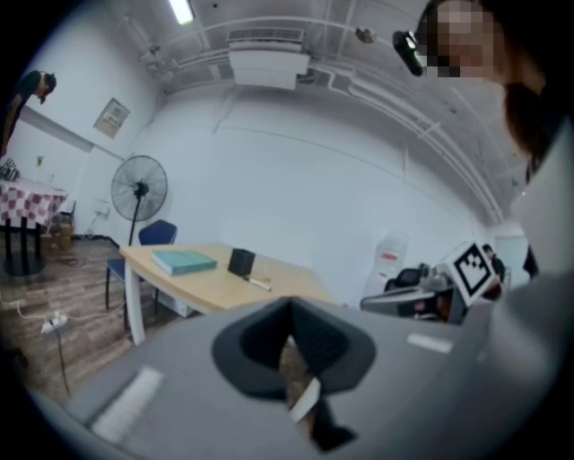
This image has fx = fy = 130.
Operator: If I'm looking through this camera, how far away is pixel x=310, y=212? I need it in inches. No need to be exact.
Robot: I'd estimate 53 in.
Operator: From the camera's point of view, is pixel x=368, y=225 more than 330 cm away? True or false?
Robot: false
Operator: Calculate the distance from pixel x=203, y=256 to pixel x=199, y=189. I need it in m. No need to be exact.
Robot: approx 1.15 m
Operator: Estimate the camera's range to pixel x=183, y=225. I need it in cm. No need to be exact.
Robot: About 135 cm.
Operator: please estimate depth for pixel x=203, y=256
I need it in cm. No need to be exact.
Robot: 59 cm from the camera.
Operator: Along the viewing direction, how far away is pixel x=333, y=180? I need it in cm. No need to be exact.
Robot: The camera is 136 cm from pixel x=333, y=180.
